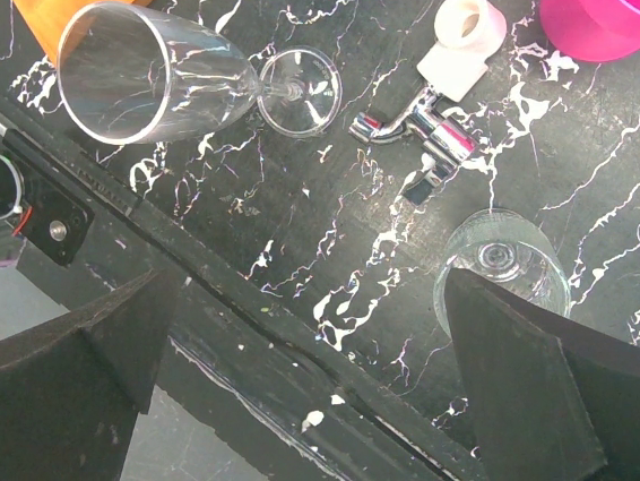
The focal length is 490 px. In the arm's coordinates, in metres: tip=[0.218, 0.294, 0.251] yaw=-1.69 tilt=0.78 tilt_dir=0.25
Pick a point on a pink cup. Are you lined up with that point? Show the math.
Pink cup: pixel (622, 5)
Spot straight below the gripper: (411, 193)
Gap right in the image ≈ 0.092 m
Gap up in the image ≈ 0.088 m
Image right, in the arm's axes = (cos(yaw), sin(yaw)) = (cos(-1.69), sin(-1.69)) = (-0.119, -0.993)
Image up, in the arm's axes = (-sin(yaw), cos(yaw)) = (0.993, -0.119)
Move = gap right × image right + gap up × image up = 0.092 × (-0.119, -0.993) + 0.088 × (0.993, -0.119) = (0.076, -0.102) m
Target = tip + move = (0.218, 0.294) + (0.076, -0.102) = (0.294, 0.192) m
Length of the move = √(0.076² + (-0.102)²) = 0.127 m
Lined up (within 0.02 m)? 0.127 ≥ 0.02, so no
